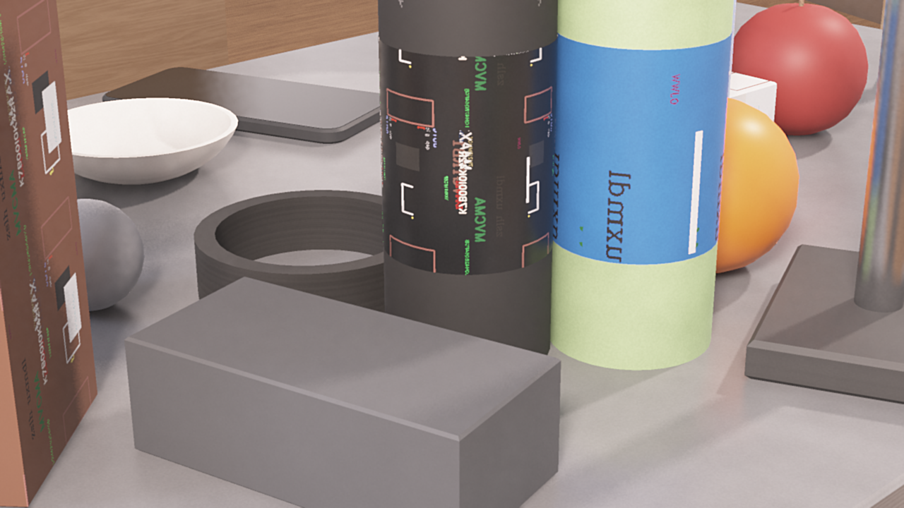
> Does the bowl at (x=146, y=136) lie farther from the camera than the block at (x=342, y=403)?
yep
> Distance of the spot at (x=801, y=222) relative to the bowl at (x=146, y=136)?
0.328 meters
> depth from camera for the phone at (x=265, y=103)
0.803 meters
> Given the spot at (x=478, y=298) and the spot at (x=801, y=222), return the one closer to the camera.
the spot at (x=478, y=298)
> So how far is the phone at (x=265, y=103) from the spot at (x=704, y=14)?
0.373 meters
